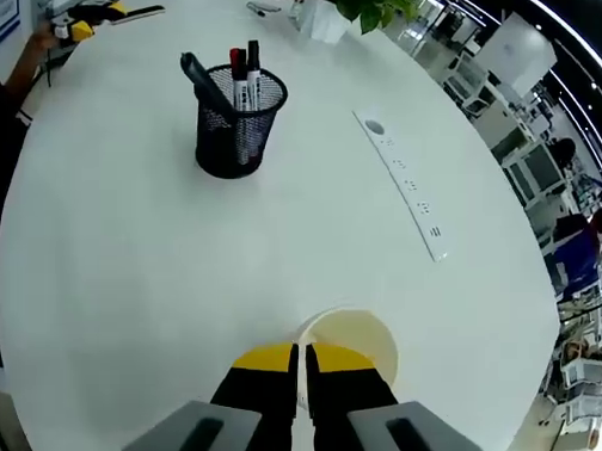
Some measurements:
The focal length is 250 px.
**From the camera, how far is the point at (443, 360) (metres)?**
The depth is 0.257 m.

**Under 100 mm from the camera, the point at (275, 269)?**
nope

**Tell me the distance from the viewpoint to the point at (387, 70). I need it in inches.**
The depth is 24.1 in.

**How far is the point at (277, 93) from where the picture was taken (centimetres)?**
Roughly 23.0 cm.

